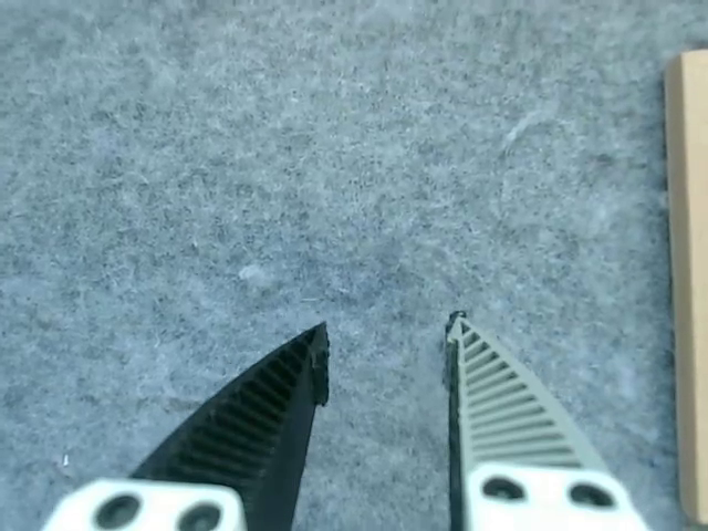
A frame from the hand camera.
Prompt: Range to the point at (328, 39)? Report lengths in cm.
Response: 14.2

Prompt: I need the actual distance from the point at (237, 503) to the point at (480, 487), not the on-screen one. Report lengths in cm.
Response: 3.5

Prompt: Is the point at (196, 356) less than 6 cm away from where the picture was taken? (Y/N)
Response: N.

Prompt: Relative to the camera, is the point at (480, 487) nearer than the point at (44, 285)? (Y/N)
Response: Y.

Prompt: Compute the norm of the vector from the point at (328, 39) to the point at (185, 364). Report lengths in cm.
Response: 10.2

